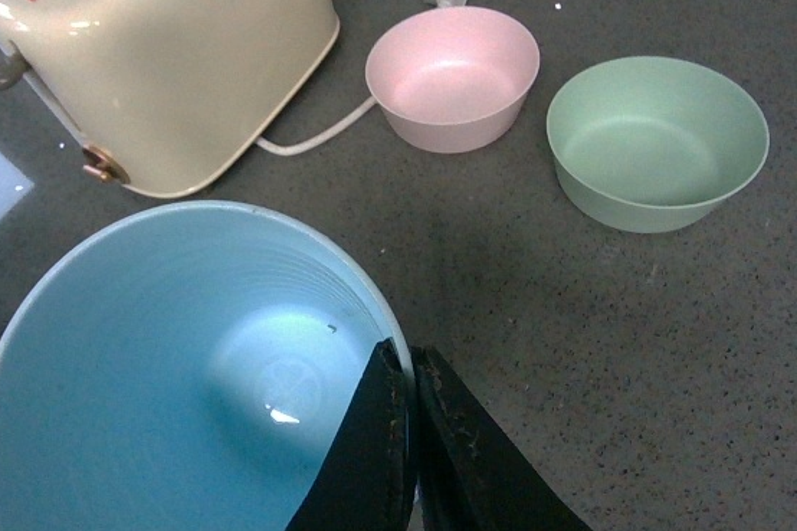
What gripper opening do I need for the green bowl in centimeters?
11.7cm
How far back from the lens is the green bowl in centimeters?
37.0cm
